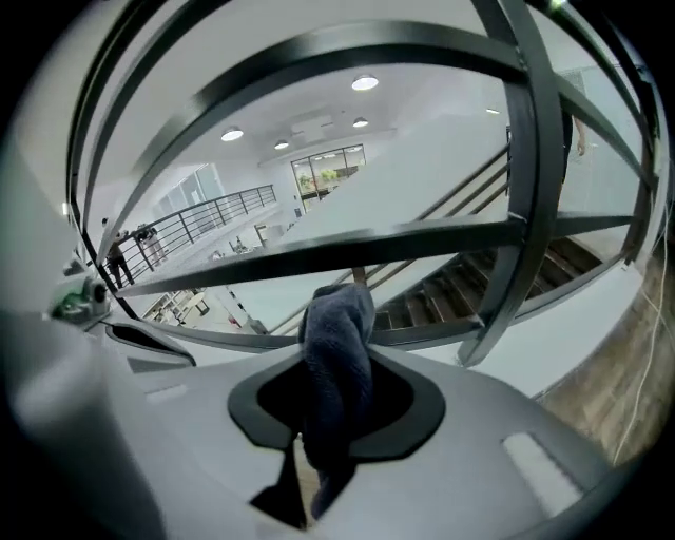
The picture puts pixel (371,121) at a depth of 4.79 m.
The estimated depth of pixel (469,150) from the camera is 1.02 m.
Between pixel (290,184) and pixel (371,121), the distance is 4.49 m.
From the viewpoint of this photo, pixel (394,136) is 5.45 m away.
Pixel (323,223) has a depth from the camera of 1.59 m.
Between pixel (268,141) and pixel (290,184), the one that lies farther from the camera is pixel (290,184).
Judging by eye, pixel (331,169) is 6.69 m from the camera.
